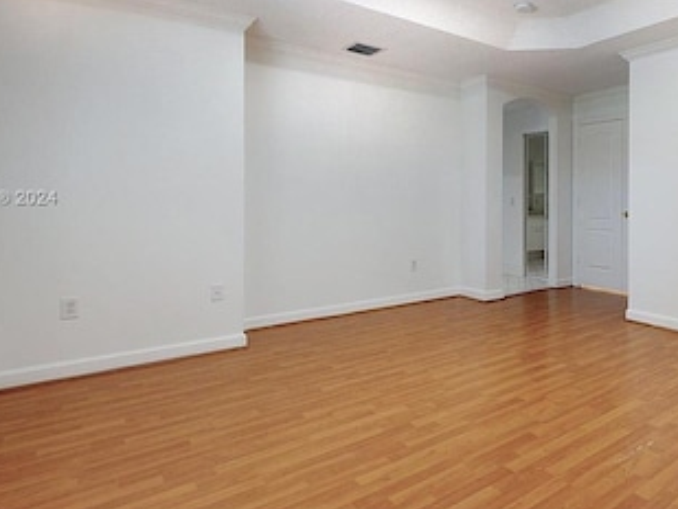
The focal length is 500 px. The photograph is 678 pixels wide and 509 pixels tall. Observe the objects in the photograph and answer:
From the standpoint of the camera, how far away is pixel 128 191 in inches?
145

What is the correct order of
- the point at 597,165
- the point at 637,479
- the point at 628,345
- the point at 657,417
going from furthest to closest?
the point at 597,165 → the point at 628,345 → the point at 657,417 → the point at 637,479

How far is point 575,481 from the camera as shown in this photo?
185 cm

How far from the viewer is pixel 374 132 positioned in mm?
4914

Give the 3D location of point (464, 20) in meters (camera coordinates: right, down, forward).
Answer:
(0.99, -1.86, 3.72)

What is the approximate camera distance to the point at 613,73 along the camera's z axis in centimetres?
436

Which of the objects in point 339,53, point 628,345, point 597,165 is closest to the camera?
point 628,345

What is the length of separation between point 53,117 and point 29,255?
32.2 inches

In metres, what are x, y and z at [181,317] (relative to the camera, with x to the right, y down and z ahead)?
(-0.97, 0.39, 3.90)

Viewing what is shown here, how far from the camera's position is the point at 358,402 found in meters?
2.84

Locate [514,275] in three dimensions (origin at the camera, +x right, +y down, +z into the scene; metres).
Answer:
(2.27, 0.27, 6.17)

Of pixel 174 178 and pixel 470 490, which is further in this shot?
pixel 174 178

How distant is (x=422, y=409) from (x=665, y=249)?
2.56 meters

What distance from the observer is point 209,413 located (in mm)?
2895

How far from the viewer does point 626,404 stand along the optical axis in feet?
7.92

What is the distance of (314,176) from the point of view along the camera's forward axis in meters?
4.71

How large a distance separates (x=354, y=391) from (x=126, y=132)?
2185 mm

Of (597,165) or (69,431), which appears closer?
(69,431)

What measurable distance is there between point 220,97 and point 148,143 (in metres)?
0.57

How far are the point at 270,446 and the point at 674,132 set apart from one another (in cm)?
359

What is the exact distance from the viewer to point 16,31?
3.39 m

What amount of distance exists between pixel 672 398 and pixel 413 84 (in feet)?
12.4

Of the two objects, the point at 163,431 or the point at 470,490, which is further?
the point at 163,431
